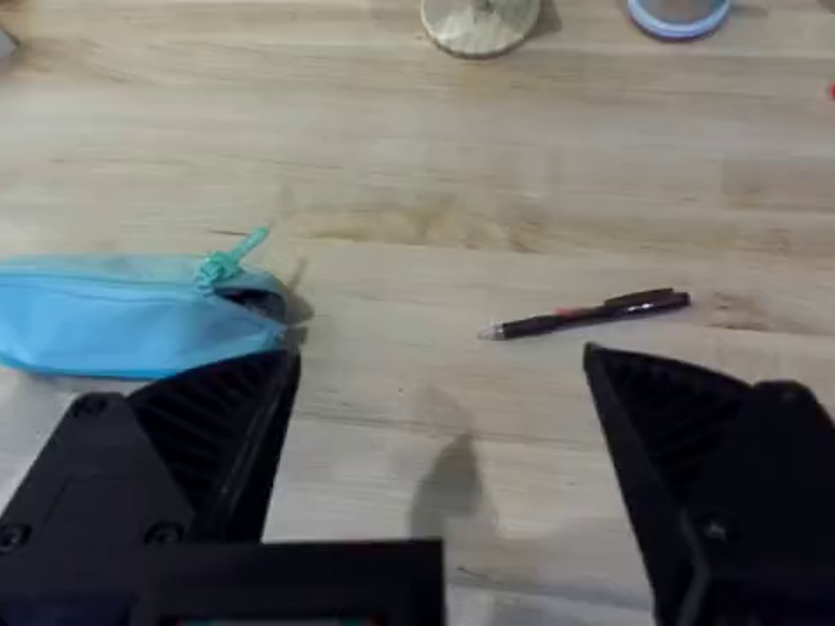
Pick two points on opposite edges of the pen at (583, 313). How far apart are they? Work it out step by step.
True span ≈ 14.2 cm
Edge pixels: (482, 332), (689, 295)
Apparent span = sqrt((689 - 482)^2 + (332 - 295)^2) = 210 px
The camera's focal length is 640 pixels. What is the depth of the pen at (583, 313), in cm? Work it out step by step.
Depth = focal length * true span / apparent span = 640 * 14.2 / 210 = 43.3 cm
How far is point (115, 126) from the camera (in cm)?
54.3
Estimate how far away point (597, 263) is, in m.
0.45
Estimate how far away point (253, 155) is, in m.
0.52
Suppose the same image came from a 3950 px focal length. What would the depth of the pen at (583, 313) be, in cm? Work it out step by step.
Depth = focal length * true span / apparent span = 3950 * 14.2 / 210 = 267.1 cm
